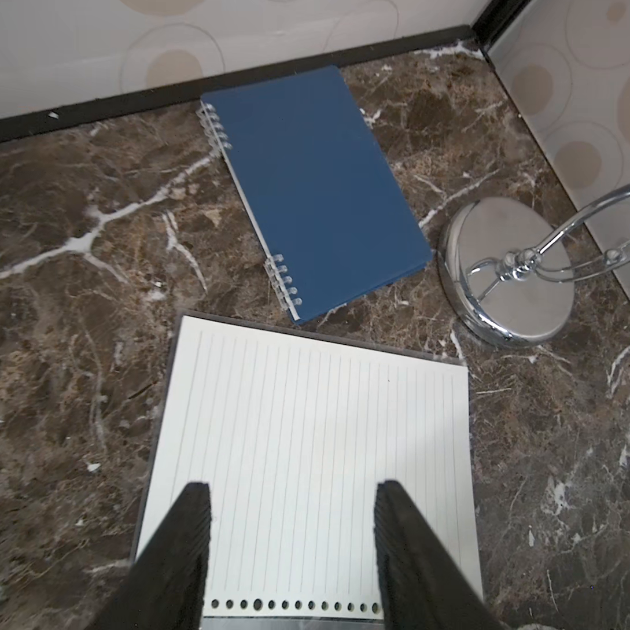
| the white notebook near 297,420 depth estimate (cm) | 30.4 |
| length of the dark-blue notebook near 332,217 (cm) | 21.2 |
